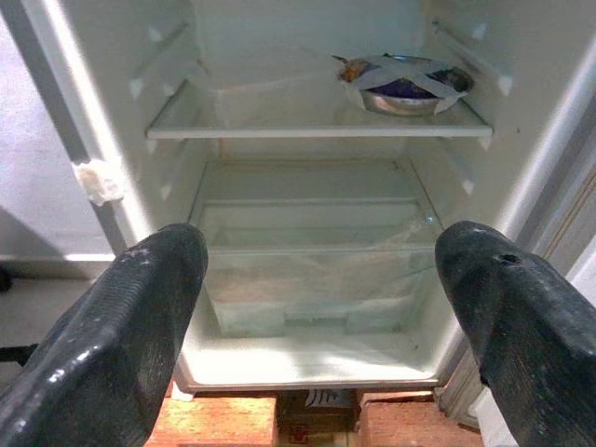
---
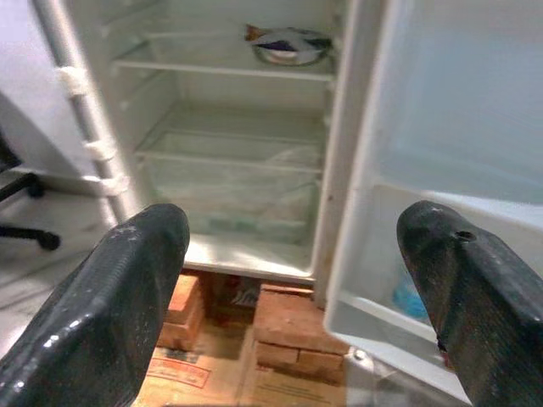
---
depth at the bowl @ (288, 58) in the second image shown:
55.0 centimeters
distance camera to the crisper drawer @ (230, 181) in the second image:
72.0 centimeters
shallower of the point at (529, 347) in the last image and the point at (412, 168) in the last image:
the point at (529, 347) in the last image
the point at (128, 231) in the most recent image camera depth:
7.4 centimeters
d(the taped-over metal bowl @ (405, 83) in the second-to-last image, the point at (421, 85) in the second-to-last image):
1.8 centimeters
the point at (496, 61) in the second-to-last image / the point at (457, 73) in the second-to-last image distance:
5.9 centimeters
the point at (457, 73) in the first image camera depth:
45.3 centimeters
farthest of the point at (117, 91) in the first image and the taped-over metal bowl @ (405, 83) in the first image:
the taped-over metal bowl @ (405, 83) in the first image
